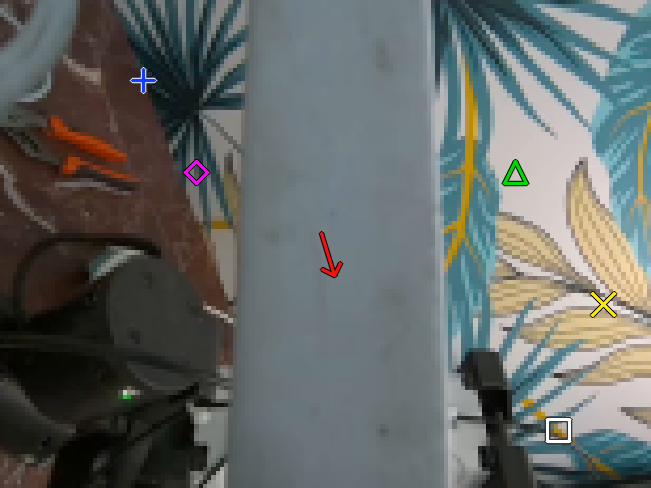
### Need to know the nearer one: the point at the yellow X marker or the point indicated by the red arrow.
Should be the point indicated by the red arrow.

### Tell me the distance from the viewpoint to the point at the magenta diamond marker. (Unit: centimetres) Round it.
That's 81 centimetres.

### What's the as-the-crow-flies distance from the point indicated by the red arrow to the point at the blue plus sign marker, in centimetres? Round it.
About 78 centimetres.

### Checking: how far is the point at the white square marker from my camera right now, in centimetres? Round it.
Its depth is about 75 centimetres.

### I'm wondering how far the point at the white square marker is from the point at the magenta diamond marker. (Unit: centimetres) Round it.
Somewhere around 71 centimetres.

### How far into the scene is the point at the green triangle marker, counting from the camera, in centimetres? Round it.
I'd say 68 centimetres.

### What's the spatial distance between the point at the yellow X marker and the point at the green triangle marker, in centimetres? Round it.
Best guess: 23 centimetres.

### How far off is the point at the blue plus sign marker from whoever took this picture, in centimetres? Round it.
74 centimetres or so.

